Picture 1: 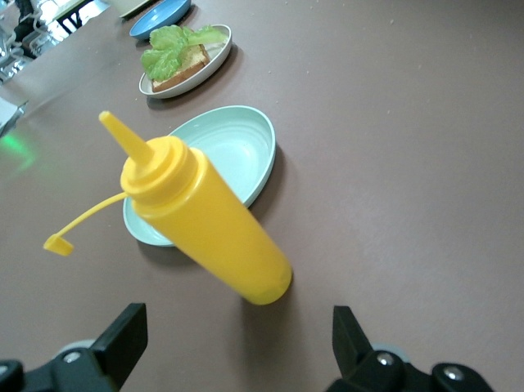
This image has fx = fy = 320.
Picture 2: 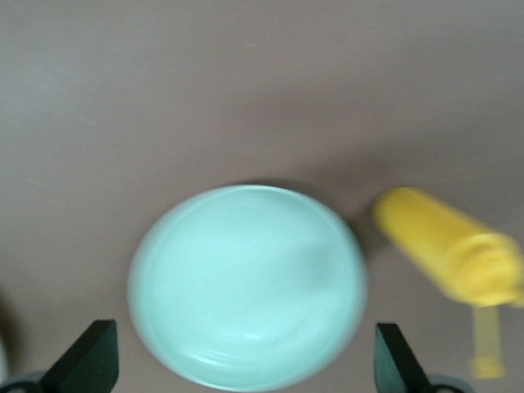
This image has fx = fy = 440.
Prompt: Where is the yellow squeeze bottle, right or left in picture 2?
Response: right

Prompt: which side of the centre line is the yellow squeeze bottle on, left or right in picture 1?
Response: left

